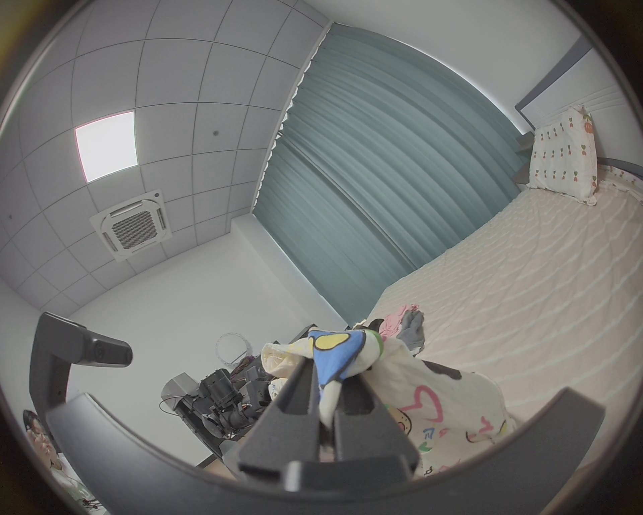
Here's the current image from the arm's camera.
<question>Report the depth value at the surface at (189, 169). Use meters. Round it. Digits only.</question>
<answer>1.6</answer>
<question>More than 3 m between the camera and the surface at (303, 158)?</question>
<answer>No</answer>
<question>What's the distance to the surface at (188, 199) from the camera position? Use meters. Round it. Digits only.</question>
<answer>1.9</answer>
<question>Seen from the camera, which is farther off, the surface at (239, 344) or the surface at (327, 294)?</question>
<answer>surface at (327, 294)</answer>
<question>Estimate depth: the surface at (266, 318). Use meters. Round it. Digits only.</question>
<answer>2.7</answer>
